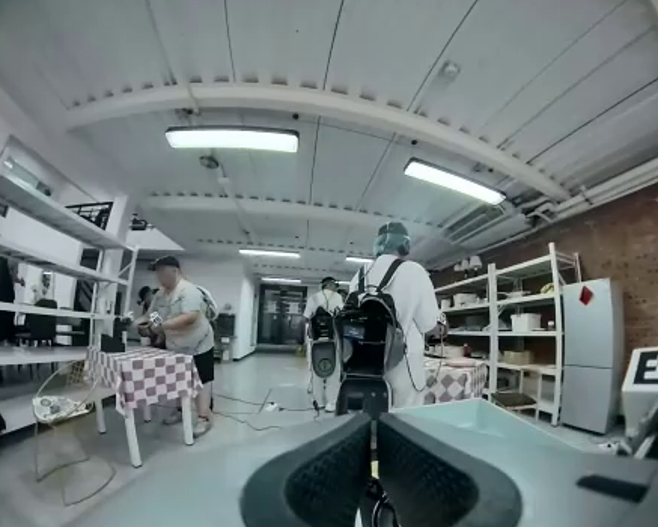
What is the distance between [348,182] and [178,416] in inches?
132.52

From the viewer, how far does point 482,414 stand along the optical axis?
9.67 inches

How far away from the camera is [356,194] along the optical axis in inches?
128.43

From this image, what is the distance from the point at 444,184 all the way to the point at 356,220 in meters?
1.77

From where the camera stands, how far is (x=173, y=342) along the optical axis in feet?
6.13

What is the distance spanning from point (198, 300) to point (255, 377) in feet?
8.61

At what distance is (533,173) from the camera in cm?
192.7

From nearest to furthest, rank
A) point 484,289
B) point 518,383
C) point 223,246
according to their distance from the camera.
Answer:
point 518,383 → point 484,289 → point 223,246

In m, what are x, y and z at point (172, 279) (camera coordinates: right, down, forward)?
(-1.425, 0.103, 1.928)

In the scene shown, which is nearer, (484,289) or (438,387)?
(438,387)

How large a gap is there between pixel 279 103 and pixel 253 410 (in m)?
3.11

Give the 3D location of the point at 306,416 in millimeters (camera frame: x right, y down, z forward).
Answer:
(-310, 1691, 2215)

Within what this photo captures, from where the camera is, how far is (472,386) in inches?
42.36

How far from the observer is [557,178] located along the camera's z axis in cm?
195.6

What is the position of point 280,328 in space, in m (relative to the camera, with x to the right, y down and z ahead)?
(-1.209, 1.573, 5.428)

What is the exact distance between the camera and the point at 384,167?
2625 mm

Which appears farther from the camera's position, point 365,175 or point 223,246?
point 223,246

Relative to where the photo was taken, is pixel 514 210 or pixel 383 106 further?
pixel 514 210

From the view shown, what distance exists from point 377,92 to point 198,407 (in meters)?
3.25

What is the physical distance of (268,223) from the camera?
4.34m

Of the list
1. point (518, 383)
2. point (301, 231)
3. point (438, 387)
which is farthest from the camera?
point (301, 231)

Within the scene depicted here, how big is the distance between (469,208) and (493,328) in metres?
1.88

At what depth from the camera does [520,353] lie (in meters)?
2.02
